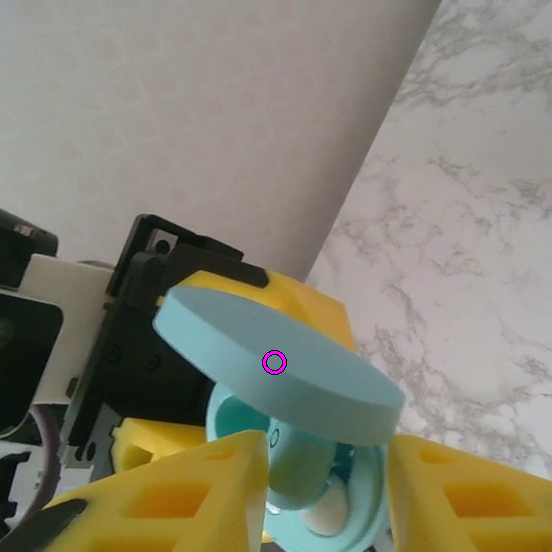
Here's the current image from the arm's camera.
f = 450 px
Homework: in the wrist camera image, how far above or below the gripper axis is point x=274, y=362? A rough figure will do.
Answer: up: 27 millimetres
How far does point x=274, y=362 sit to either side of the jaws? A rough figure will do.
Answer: left: 10 millimetres
